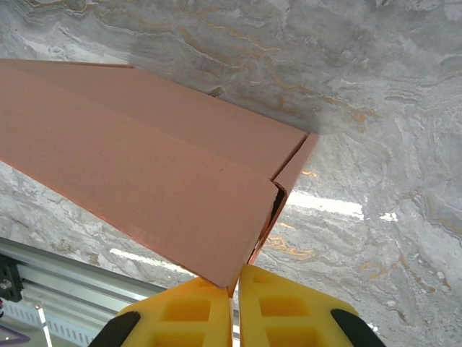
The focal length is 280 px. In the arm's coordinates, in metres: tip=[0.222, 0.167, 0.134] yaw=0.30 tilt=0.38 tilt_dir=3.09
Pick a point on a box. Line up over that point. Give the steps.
Box: at (186, 170)
Where the gripper would land: (292, 172)
Offset right in the picture ≈ -0.025 m
Offset up in the picture ≈ 0.032 m
Picture right, in the arm's axes = (cos(yaw), sin(yaw)) = (cos(0.30), sin(0.30)) = (0.955, 0.296)
Picture up, in the arm's axes = (-sin(yaw), cos(yaw)) = (-0.296, 0.955)
Move = offset right * picture right + offset up * picture up = -0.025 * (0.955, 0.296) + 0.032 * (-0.296, 0.955) = (-0.033, 0.023) m
Target = tip + move = (0.222, 0.167) + (-0.033, 0.023) = (0.189, 0.190) m
Distance to move = sqrt((-0.033)^2 + 0.023^2) = 0.040 m
Lined up to begin with (within 0.02 m)? 0.040 >= 0.02, so no
